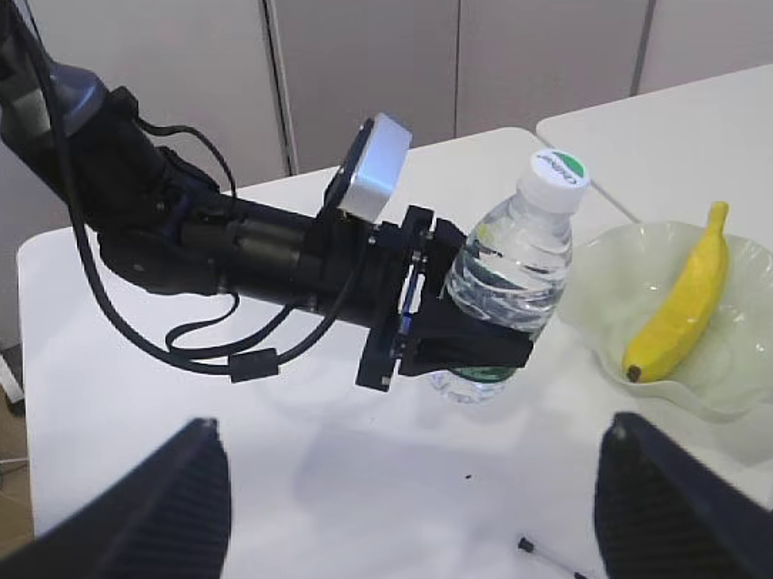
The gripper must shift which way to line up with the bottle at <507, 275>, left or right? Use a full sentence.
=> The bottle at <507, 275> lies to the gripper's right.
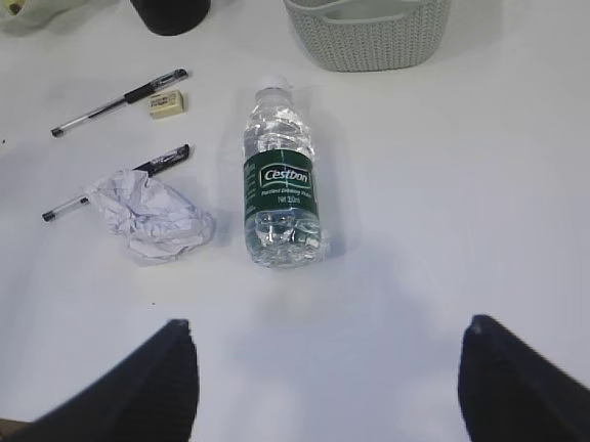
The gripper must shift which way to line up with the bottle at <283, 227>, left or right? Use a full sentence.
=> The bottle at <283, 227> lies to the gripper's left.
